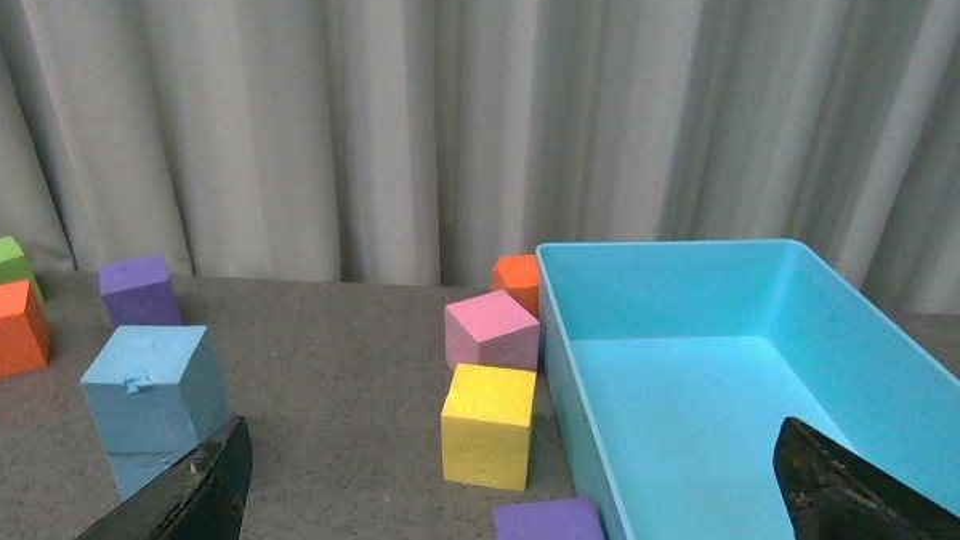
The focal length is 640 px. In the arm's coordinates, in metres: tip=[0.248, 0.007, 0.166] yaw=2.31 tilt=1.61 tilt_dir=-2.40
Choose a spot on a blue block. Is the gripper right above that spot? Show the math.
Blue block: at (153, 383)
Going straight down, the gripper lands: below the image
Offset right in the image ≈ -0.189 m
Offset up in the image ≈ 0.229 m
Image right, in the arm's axes = (cos(yaw), sin(yaw)) = (cos(2.31), sin(2.31)) = (-0.674, 0.739)
Image up, in the arm's axes = (-sin(yaw), cos(yaw)) = (-0.739, -0.674)
Move = offset right × image right + offset up × image up = -0.189 × (-0.674, 0.739) + 0.229 × (-0.739, -0.674) = (-0.042, -0.294) m
New position = tip + move = (0.248, 0.007) + (-0.042, -0.294) = (0.206, -0.287) m
Length of the move = √((-0.042)² + (-0.294)²) = 0.297 m
Lined up (within 0.02 m)? 0.297 ≥ 0.02, so no
